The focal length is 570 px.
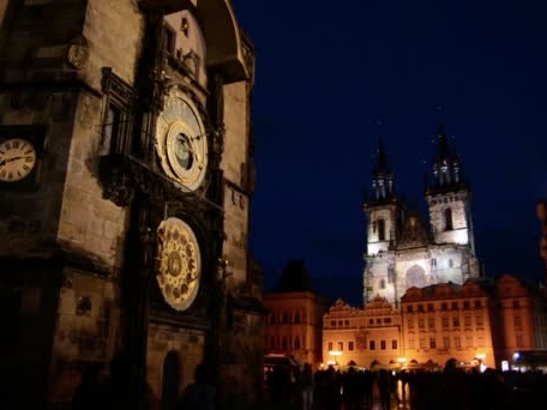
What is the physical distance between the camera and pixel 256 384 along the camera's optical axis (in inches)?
721

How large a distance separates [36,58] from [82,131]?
202cm

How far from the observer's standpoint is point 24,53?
495 inches

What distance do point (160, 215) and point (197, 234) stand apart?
7.84 ft

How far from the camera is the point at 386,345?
7600 cm

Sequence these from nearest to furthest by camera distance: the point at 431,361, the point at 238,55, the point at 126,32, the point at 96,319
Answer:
the point at 96,319 < the point at 126,32 < the point at 238,55 < the point at 431,361

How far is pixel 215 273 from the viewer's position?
1605 centimetres

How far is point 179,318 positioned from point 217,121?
6495 mm

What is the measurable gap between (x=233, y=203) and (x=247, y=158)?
7.29 feet

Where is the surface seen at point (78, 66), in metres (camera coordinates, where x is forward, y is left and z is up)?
(12.30, 4.22, 3.00)

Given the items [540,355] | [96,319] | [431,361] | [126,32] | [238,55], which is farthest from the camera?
[431,361]

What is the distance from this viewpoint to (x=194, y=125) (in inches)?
657

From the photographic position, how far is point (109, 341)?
11921mm

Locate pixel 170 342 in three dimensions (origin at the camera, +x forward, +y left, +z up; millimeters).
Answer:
(14093, 2549, -3409)

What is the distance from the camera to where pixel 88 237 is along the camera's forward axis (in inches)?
467

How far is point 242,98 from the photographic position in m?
20.7

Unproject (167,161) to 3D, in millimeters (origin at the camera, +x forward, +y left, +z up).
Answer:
(14898, 2788, 1149)

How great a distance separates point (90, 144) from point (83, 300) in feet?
11.1

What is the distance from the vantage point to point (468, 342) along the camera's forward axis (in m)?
69.4

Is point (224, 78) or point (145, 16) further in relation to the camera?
point (224, 78)

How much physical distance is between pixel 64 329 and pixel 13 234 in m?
2.16

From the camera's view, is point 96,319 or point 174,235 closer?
point 96,319
